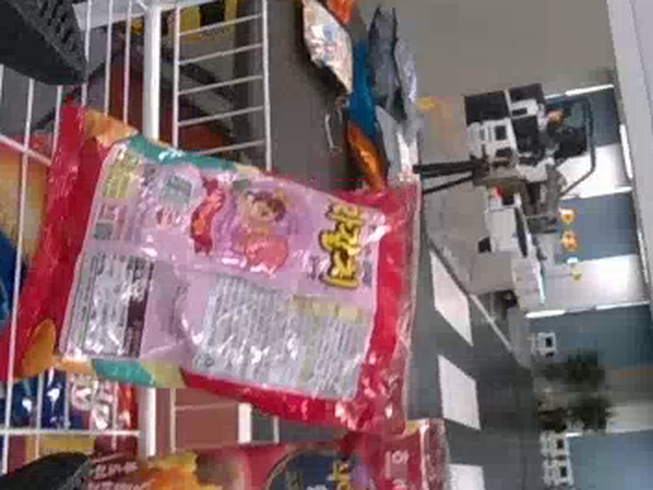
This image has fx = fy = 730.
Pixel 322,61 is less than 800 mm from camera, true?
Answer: nope
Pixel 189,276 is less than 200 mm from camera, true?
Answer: nope
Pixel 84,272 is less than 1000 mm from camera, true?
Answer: yep
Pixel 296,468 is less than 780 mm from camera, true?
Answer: yep
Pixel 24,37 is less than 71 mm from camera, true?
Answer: nope
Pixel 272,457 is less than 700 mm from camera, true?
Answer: yep
